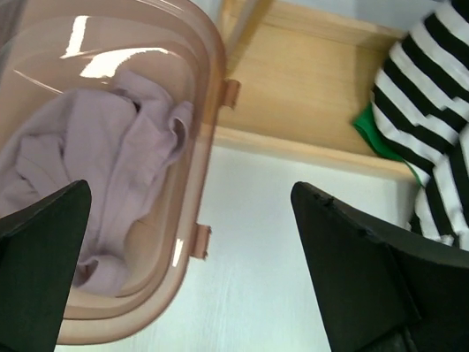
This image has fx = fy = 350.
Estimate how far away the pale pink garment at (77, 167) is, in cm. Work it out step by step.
Actual size ≈ 20.1 cm
Edges: (10, 137), (154, 202)
Size in pixels = √((154 - 10)² + (202 - 137)²) = 158 px
Depth = focal length × actual size / size in pixels = 350 × 20.1 / 158 = 44.5 cm
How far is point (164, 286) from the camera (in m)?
0.375
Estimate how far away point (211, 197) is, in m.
0.502
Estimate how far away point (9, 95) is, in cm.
49.0
